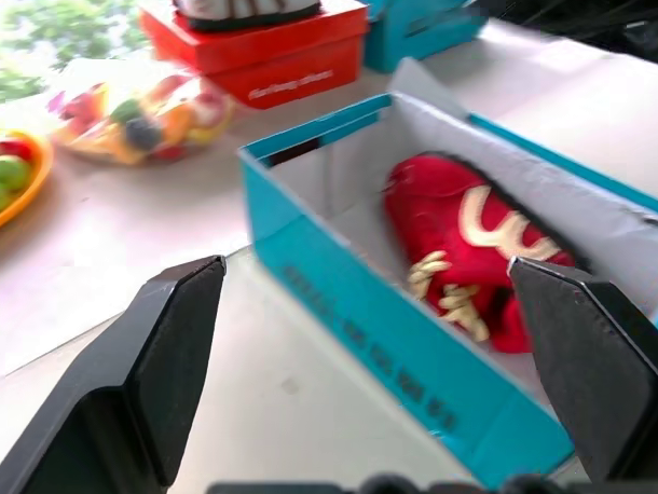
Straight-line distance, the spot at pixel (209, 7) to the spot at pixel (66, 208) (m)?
0.20 m or so.
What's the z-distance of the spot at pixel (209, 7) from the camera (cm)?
Close to 36 cm.
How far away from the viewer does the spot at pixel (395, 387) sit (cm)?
Approximately 21 cm.
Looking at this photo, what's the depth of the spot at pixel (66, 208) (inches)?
Approximately 13 in.
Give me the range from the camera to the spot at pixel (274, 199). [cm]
It's 22 cm away.
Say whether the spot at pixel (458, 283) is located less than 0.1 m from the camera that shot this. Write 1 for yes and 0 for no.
0
